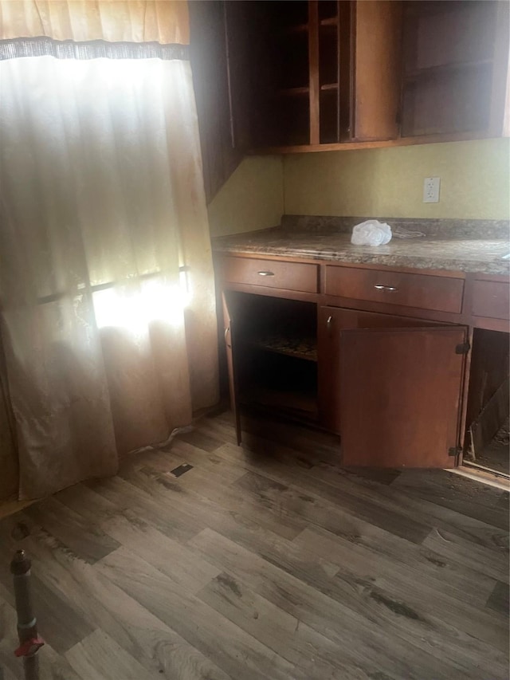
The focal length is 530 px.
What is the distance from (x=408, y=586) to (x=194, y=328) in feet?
4.97

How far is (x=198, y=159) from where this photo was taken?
95.0 inches

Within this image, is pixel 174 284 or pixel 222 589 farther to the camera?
pixel 174 284

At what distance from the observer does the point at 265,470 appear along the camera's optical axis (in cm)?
229

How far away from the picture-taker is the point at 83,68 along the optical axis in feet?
6.44

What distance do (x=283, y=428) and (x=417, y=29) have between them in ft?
6.27

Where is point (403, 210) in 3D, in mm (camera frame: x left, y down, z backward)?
(-734, -638, -2613)

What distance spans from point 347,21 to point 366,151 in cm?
64

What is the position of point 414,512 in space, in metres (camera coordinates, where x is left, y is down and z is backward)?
(-0.60, 0.65, -1.98)

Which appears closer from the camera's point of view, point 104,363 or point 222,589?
point 222,589

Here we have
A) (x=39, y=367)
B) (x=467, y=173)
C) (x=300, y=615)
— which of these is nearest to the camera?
(x=300, y=615)

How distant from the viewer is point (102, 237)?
2150 millimetres

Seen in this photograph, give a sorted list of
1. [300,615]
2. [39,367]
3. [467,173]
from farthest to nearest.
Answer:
[467,173], [39,367], [300,615]

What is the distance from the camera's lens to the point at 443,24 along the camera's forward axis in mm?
2238

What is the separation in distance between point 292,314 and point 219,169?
2.86 feet

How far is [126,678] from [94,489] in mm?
932

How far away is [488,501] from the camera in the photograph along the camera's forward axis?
6.63ft

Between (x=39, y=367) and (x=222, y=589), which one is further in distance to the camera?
(x=39, y=367)

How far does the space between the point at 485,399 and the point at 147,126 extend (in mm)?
1860

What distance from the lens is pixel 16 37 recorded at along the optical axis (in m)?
1.75

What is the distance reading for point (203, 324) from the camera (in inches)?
104

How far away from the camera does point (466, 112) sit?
230cm

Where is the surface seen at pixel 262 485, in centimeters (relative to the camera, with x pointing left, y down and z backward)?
(-3, 60, -218)
